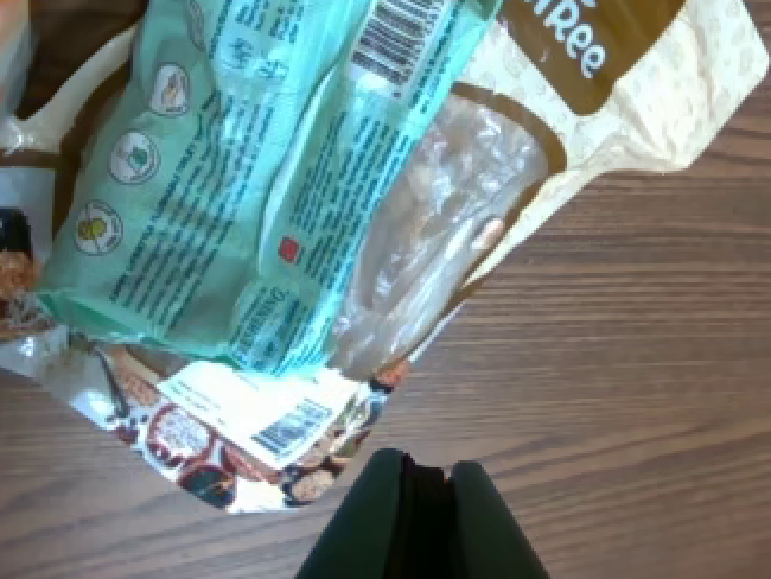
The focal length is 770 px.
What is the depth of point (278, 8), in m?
0.17
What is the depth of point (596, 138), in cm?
21.6
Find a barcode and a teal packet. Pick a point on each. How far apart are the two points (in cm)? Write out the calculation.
Barcode: at (411, 3), depth: about 16.9 cm
Teal packet: at (311, 29), depth: about 16.9 cm
Gap across the image: about 2.3 cm
Depth gap = 16.9 - 16.9 = 0.0 cm
Distance = sqrt(gap across the image^2 + depth gap^2) = sqrt(2.3^2 + 0.0^2) = 2.3 cm
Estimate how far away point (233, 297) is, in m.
0.18
